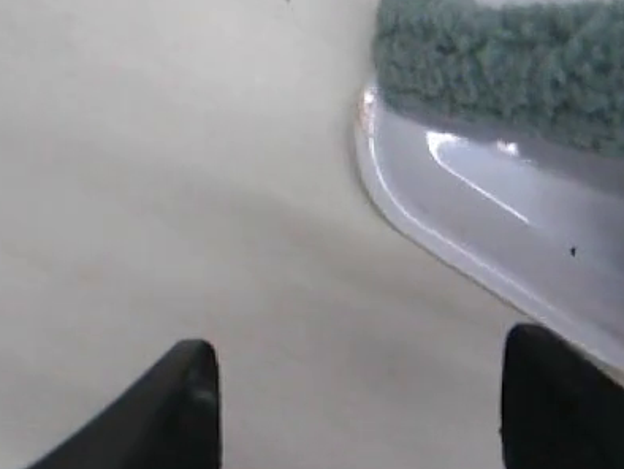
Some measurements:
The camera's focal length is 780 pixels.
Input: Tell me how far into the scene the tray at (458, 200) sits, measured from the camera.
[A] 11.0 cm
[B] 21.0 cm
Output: B
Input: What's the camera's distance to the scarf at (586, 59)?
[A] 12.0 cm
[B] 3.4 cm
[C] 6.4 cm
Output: A
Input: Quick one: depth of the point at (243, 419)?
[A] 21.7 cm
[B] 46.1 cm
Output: A
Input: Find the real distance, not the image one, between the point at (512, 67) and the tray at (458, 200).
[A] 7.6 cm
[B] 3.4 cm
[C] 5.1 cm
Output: A
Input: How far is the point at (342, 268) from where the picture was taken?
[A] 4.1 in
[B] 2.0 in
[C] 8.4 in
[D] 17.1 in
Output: C
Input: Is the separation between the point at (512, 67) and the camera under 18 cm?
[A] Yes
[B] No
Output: A
